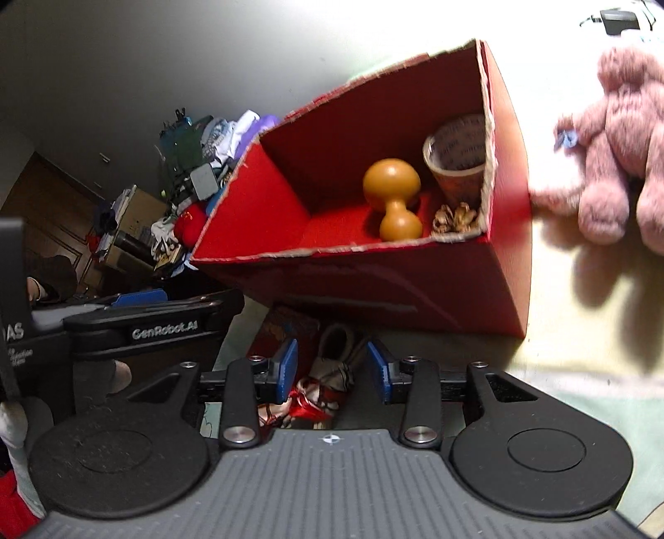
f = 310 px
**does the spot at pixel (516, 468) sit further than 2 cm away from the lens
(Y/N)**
Y

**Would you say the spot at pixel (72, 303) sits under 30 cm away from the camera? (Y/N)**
Y

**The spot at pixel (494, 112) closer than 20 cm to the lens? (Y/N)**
Y

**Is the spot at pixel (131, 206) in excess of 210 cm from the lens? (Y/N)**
N

